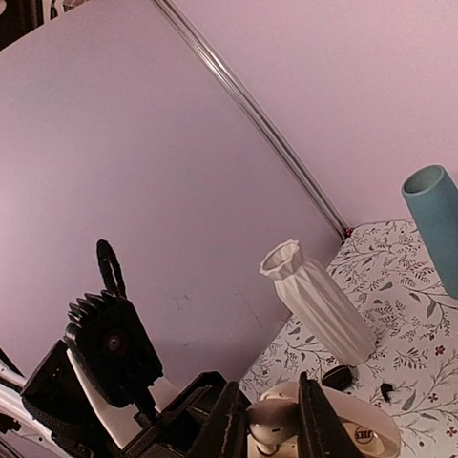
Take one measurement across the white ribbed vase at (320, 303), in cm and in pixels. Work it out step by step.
Real span ~ 7.6 cm
Endpoints: (301, 321), (339, 287)
Apparent span = sqrt((339 - 301)**2 + (321 - 287)**2) = 51 px
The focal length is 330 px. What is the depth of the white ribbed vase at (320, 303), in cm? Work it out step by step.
Distance = focal length * real span / apparent span = 330 * 7.6 / 51 = 49.2 cm
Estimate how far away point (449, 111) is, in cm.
49.2
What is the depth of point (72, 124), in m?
0.593
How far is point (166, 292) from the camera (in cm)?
68.2
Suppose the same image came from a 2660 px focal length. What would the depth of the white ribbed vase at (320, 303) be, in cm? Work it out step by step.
Distance = focal length * real span / apparent span = 2660 * 7.6 / 51 = 396.4 cm
